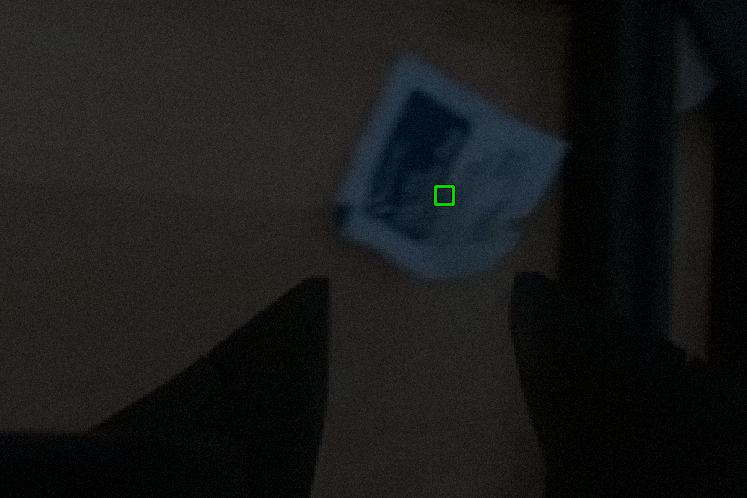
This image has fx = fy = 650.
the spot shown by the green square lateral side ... Right.
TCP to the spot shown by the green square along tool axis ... 0.051 meters.
